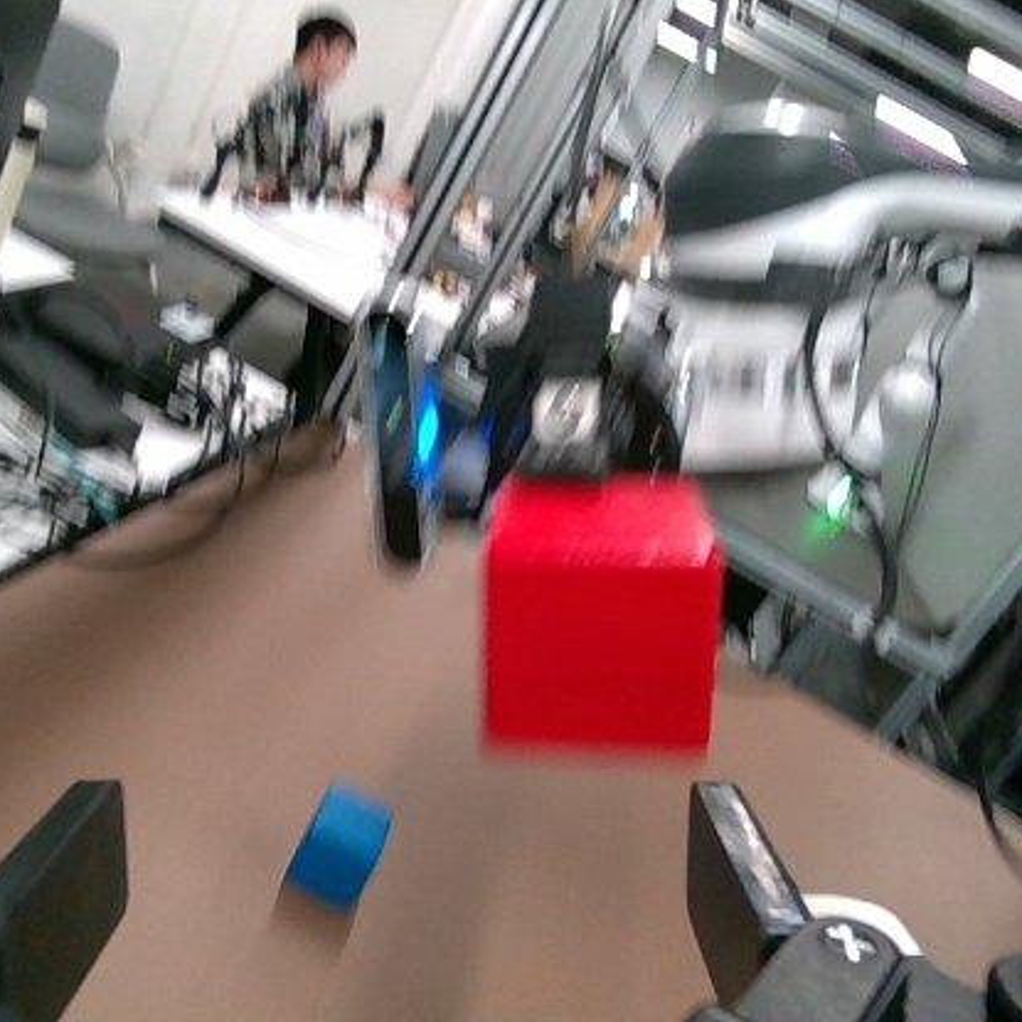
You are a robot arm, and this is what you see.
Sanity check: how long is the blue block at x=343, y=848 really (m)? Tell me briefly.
Probably 0.073m.
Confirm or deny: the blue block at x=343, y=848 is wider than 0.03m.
yep
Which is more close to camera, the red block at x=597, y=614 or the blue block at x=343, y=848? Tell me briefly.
The red block, by the look of it.
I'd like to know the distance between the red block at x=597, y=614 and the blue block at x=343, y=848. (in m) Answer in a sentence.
My estimate is 0.409m.
